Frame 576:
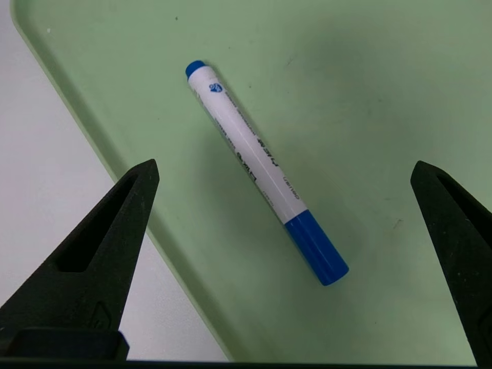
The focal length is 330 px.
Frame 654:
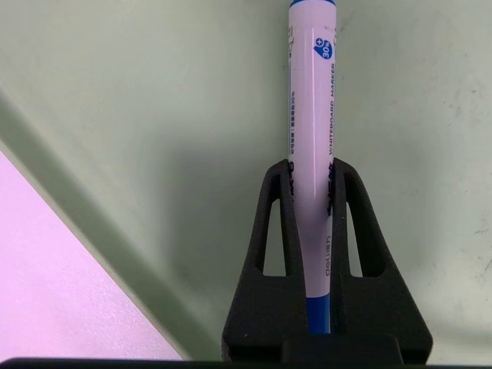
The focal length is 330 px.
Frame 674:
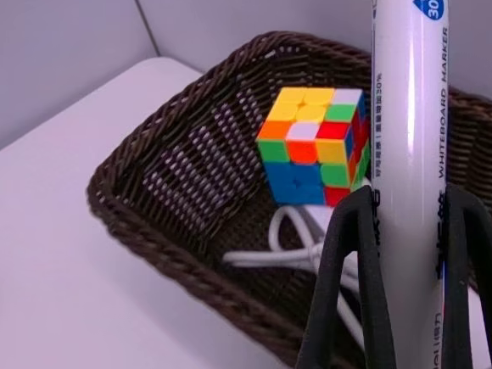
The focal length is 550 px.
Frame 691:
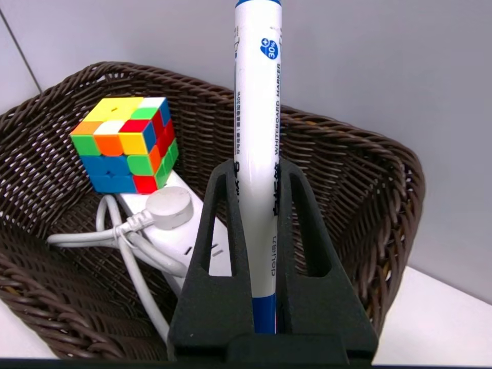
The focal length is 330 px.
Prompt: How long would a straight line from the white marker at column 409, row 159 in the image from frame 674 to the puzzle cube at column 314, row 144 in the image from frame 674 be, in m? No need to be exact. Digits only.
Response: 0.22

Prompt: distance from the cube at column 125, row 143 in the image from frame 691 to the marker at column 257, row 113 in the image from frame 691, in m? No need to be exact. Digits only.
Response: 0.14

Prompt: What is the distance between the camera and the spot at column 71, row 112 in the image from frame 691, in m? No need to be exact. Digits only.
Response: 0.29

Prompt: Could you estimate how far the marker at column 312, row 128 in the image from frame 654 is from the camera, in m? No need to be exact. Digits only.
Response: 0.10

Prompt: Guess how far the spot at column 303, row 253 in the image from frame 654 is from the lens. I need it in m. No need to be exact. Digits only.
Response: 0.11

